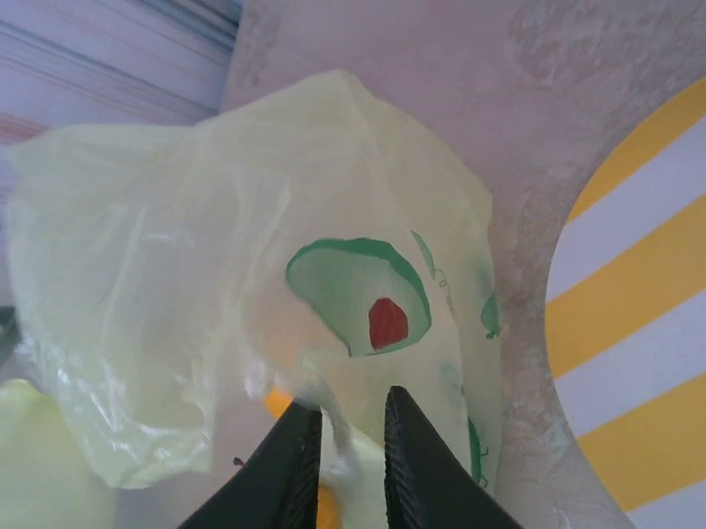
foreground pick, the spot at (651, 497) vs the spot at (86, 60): the spot at (651, 497)
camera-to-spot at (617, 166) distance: 8.9 inches
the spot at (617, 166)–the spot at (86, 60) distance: 24.3 inches
